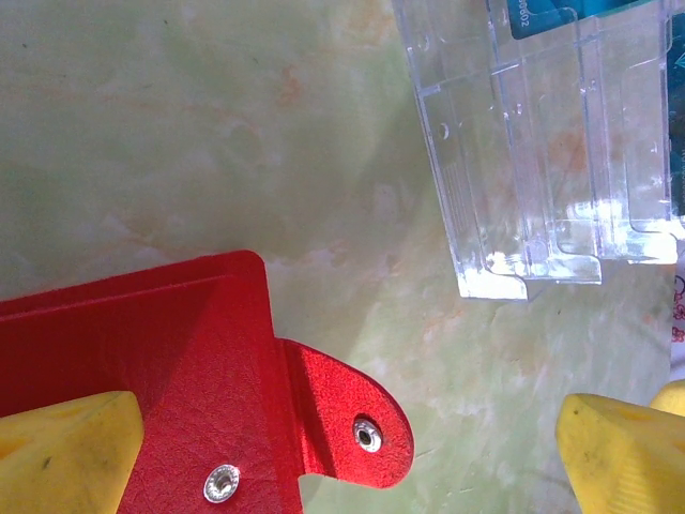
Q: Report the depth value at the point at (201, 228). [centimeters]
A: Approximately 11.8 centimetres.
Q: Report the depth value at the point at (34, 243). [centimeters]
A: Approximately 9.3 centimetres.
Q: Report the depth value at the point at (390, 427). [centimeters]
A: Approximately 11.1 centimetres.
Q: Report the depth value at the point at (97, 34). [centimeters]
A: Approximately 9.8 centimetres.
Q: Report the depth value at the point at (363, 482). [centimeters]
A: Approximately 12.0 centimetres.
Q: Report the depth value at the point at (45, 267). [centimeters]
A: Approximately 9.5 centimetres.
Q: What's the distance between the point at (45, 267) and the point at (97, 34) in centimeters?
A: Approximately 5.6 centimetres.
